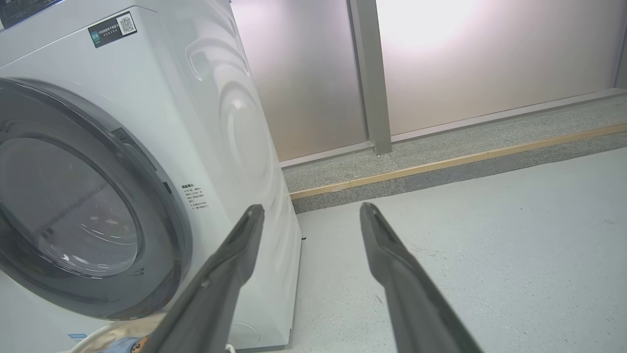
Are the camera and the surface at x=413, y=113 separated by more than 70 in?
nope

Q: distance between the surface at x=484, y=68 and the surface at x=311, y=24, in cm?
The real-world distance between the surface at x=484, y=68 and the surface at x=311, y=24 is approximately 92.6 cm.

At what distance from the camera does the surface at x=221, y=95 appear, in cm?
The surface at x=221, y=95 has a depth from the camera of 49.4 cm.

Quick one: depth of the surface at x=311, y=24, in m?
The distance between the lens and the surface at x=311, y=24 is 1.169 m.

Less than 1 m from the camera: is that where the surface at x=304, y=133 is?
nope

